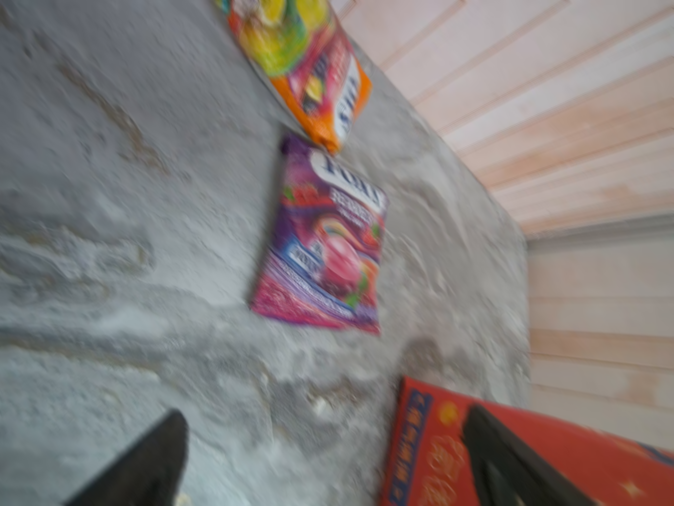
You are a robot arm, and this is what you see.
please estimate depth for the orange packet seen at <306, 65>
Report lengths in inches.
8.7 inches.
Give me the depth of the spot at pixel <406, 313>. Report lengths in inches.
13.8 inches.
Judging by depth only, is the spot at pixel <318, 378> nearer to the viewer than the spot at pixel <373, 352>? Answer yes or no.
Yes.
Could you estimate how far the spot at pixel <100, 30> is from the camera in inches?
6.6 inches.
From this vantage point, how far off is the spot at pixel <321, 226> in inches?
9.0 inches.
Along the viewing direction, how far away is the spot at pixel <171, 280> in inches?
7.0 inches.
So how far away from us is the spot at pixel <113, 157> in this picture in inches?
6.5 inches.
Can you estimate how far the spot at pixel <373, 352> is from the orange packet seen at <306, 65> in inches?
10.0 inches.
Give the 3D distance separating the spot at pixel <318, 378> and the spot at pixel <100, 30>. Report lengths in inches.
10.8 inches.
